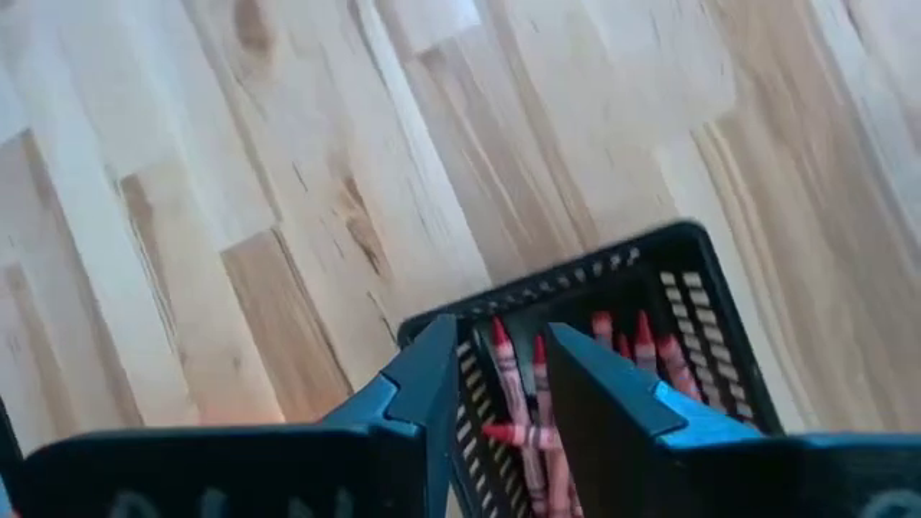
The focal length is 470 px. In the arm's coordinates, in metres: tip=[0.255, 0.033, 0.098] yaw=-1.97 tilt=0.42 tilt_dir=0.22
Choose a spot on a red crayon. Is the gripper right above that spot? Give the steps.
Red crayon: at (643, 347)
Spot straight below the gripper: (550, 298)
Offset right in the picture ~ 0.039 m
Offset up in the picture ~ -0.020 m
Picture right, in the arm's axes = (cos(yaw), sin(yaw)) = (cos(-1.97), sin(-1.97)) = (-0.389, -0.921)
Picture up, in the arm's axes = (-sin(yaw), cos(yaw)) = (0.921, -0.389)
Move = offset right * picture right + offset up * picture up = 0.039 * (-0.389, -0.921) + (-0.020) * (0.921, -0.389) = (-0.034, -0.028) m
Goal = tip + move = (0.255, 0.033) + (-0.034, -0.028) = (0.221, 0.005) m
Distance to move = sqrt((-0.034)**2 + (-0.028)**2) = 0.044 m
Lined up (within 0.02 m)? 0.044 >= 0.02, so no
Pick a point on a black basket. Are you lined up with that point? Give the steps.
Black basket: at (654, 274)
Spot straight below the gripper: (550, 298)
Offset right in the picture ~ 0.043 m
Offset up in the picture ~ 0.011 m
Picture right, in the arm's axes = (cos(yaw), sin(yaw)) = (cos(-1.97), sin(-1.97)) = (-0.389, -0.921)
Picture up, in the arm's axes = (-sin(yaw), cos(yaw)) = (0.921, -0.389)
Move = offset right * picture right + offset up * picture up = 0.043 * (-0.389, -0.921) + 0.011 * (0.921, -0.389) = (-0.007, -0.044) m
Goal = tip + move = (0.255, 0.033) + (-0.007, -0.044) = (0.248, -0.011) m
Distance to move = sqrt((-0.007)**2 + (-0.044)**2) = 0.045 m
Lined up (within 0.02 m)? 0.045 >= 0.02, so no
